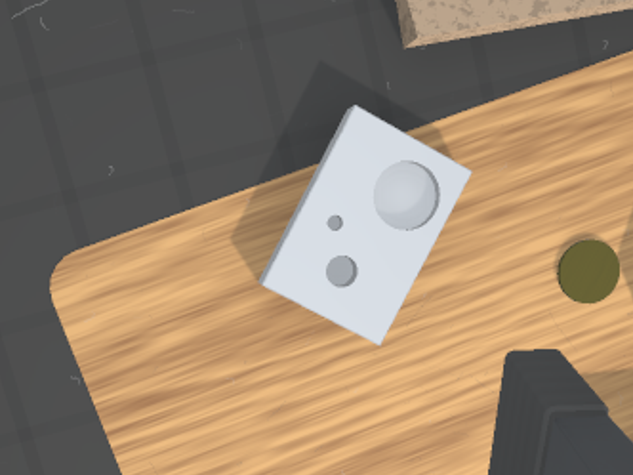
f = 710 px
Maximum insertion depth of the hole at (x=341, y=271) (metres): 0.007
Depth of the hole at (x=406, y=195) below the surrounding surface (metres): 0.005
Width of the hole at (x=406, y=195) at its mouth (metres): 0.025
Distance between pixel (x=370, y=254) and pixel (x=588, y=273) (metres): 0.091
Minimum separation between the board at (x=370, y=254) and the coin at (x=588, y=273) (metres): 0.052
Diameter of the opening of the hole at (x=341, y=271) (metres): 0.012
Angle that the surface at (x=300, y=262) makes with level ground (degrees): 0
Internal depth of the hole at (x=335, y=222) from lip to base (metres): 0.005
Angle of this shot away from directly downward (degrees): 11
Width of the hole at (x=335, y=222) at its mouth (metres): 0.006
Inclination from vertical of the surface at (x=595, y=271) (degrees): 90
